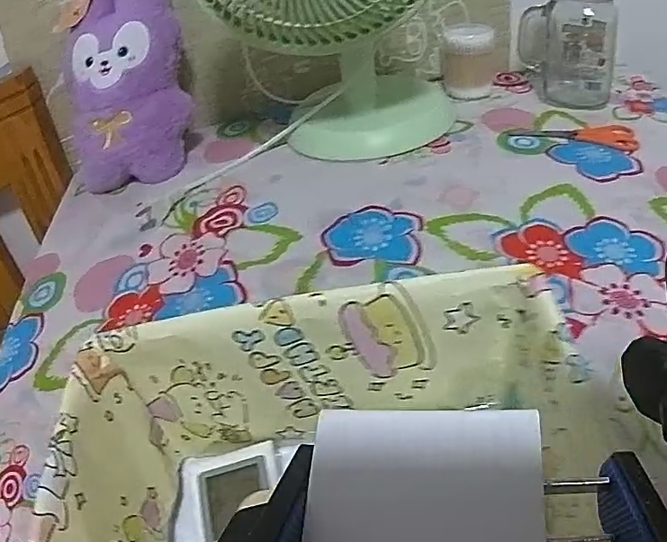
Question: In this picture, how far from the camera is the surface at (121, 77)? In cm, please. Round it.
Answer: 50 centimetres

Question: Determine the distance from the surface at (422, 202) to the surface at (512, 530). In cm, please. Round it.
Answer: 37 centimetres

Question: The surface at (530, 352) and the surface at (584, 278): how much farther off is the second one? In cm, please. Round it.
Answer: 13 centimetres

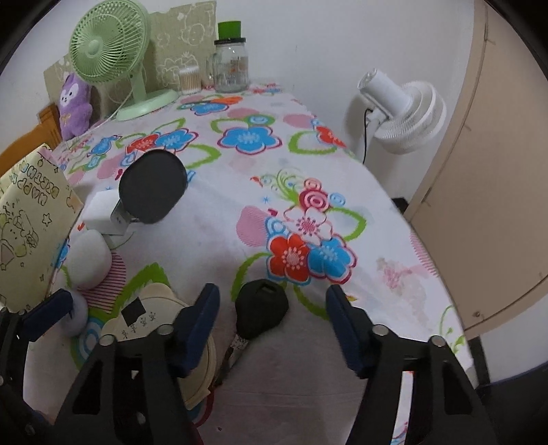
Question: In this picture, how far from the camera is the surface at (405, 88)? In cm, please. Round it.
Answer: 46 centimetres

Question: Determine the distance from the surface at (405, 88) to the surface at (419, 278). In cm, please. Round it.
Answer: 67 centimetres

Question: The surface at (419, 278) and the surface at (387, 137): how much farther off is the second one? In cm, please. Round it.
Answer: 38 centimetres

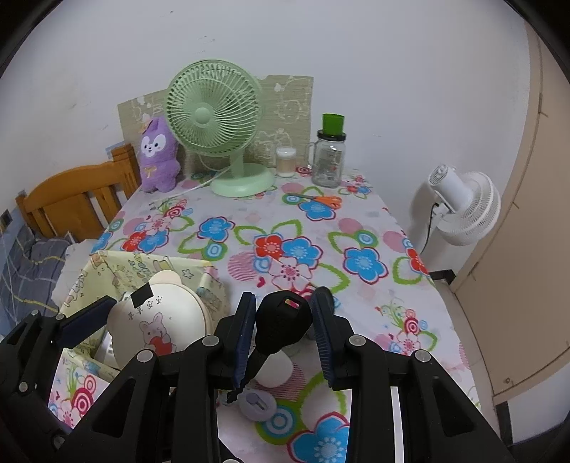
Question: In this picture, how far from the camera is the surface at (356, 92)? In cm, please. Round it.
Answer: 50 centimetres

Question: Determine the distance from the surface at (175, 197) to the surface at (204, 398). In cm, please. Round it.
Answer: 57 centimetres

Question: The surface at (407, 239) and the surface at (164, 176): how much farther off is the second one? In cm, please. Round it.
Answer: 12 centimetres

